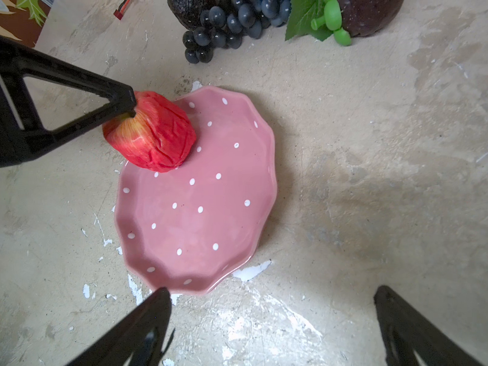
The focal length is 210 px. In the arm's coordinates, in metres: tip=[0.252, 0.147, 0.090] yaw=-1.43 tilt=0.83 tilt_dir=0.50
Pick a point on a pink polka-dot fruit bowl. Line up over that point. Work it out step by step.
Pink polka-dot fruit bowl: at (191, 214)
Spot straight below the gripper: (307, 279)
Gap right in the picture ≈ -0.115 m
Gap up in the picture ≈ 0.054 m
Picture right, in the arm's axes = (cos(yaw), sin(yaw)) = (cos(-1.43), sin(-1.43)) = (0.140, -0.990)
Picture up, in the arm's axes = (-sin(yaw), cos(yaw)) = (0.990, 0.140)
Move = gap right × picture right + gap up × picture up = -0.115 × (0.140, -0.990) + 0.054 × (0.990, 0.140) = (0.037, 0.121) m
New position = tip + move = (0.252, 0.147) + (0.037, 0.121) = (0.289, 0.268) m
Distance to move = √(0.037² + 0.121²) = 0.127 m
Lined up already (within 0.02 m)? 0.127 ≥ 0.02, so no
